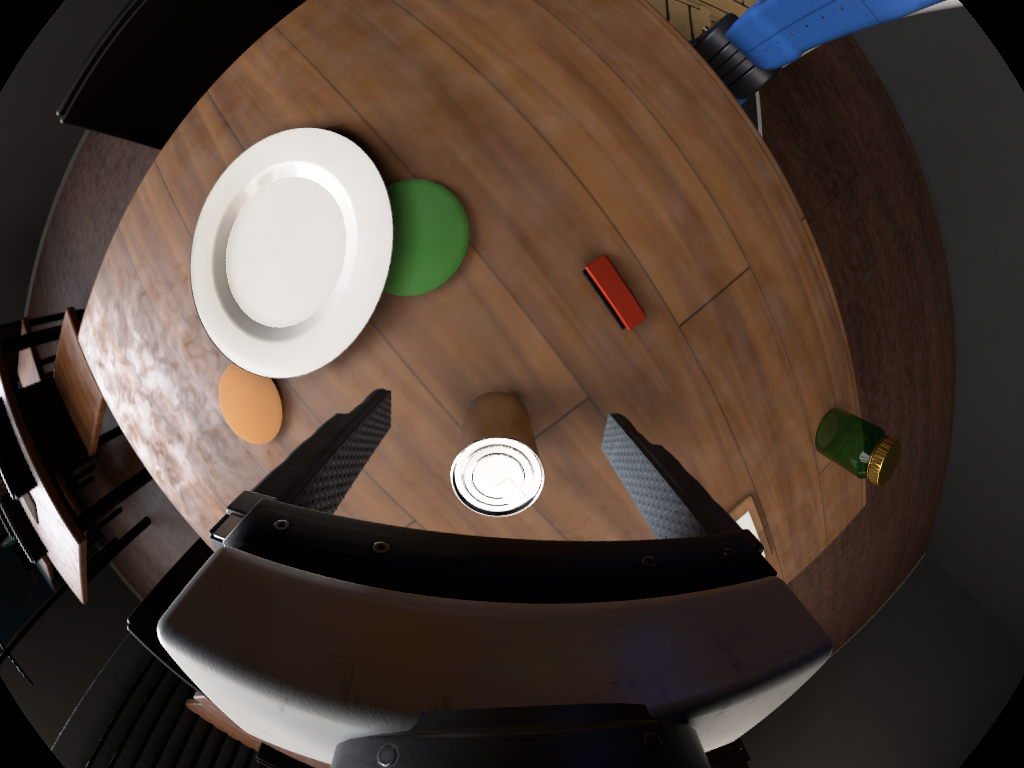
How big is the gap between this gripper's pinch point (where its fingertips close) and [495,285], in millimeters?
158

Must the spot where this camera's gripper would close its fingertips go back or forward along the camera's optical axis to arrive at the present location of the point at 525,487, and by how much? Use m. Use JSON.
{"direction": "forward", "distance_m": 0.047}

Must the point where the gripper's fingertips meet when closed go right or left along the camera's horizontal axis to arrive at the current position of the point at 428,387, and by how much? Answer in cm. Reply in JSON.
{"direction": "left", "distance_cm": 7.4}

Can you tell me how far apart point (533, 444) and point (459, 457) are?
55 millimetres

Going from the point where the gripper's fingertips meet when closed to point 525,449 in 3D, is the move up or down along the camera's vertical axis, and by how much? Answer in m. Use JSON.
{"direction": "down", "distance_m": 0.024}

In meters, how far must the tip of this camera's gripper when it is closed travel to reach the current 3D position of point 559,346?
0.150

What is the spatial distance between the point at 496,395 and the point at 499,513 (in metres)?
0.115

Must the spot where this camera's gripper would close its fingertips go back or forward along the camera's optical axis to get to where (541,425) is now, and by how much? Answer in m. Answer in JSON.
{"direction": "forward", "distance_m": 0.149}

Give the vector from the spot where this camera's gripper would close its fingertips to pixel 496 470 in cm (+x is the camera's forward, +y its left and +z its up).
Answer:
(4.2, 0.4, -4.0)

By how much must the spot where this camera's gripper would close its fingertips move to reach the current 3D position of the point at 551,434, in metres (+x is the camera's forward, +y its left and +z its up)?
(0.152, -0.048, -0.030)

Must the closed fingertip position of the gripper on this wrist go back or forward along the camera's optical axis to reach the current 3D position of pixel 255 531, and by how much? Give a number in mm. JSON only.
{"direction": "back", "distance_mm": 149}

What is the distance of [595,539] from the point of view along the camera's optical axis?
1.312 ft

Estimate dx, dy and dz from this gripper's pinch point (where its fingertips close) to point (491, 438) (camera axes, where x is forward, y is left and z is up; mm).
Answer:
(31, 6, -15)

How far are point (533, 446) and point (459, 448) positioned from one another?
5.4 centimetres

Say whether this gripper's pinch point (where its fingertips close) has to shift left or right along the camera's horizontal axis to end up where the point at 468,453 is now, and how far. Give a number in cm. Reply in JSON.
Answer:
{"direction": "left", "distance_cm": 2.3}

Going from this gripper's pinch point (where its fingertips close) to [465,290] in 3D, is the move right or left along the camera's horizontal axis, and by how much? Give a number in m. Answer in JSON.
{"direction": "left", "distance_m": 0.035}

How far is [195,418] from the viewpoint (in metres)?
0.333

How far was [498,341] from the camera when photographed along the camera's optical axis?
331mm

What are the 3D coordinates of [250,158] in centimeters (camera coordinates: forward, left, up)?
(24.7, 27.4, 23.6)

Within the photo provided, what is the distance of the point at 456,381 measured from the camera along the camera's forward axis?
1.113 feet
